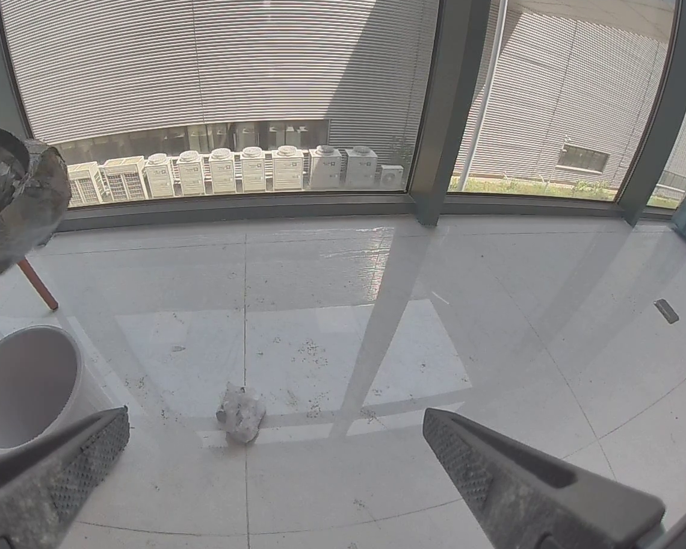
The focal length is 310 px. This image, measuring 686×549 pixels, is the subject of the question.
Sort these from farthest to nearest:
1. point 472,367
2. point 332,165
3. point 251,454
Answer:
point 332,165 > point 472,367 > point 251,454

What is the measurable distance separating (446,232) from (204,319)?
2.582 feet

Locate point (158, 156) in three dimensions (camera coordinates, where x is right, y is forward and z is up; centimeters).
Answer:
(-54.8, 79.1, 36.0)

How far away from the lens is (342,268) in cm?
84.3

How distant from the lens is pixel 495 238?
103.5 centimetres

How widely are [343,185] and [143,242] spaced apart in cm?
67.4

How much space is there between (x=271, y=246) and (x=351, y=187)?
35.5cm

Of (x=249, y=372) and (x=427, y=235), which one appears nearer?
(x=249, y=372)

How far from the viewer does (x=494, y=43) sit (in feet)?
2.57

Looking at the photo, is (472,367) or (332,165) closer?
(472,367)

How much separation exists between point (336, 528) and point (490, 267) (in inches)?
30.95

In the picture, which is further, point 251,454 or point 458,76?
point 458,76

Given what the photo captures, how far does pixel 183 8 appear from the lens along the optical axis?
0.55 m

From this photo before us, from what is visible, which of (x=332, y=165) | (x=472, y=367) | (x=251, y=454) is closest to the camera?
(x=251, y=454)

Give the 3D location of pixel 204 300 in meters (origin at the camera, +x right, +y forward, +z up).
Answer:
(-0.337, 0.707, -0.065)

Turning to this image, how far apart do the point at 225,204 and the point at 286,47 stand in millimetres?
494

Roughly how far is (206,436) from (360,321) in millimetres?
412

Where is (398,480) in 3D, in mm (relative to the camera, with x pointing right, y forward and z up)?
(109, 489, -355)

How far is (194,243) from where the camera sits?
0.84 meters

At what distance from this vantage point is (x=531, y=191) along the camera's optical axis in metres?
1.21

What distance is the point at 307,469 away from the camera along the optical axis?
0.48m

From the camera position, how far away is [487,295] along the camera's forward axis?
2.716 ft

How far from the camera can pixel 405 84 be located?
850 millimetres
